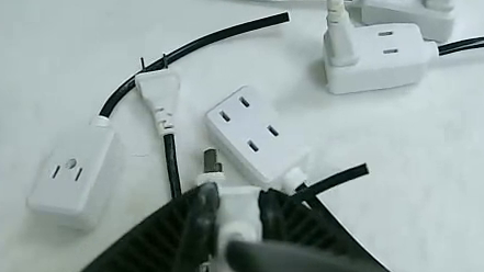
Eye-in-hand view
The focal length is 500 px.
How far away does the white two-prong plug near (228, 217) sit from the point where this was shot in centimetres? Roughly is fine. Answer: 12 cm
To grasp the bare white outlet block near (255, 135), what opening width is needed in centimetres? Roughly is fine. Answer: 3 cm
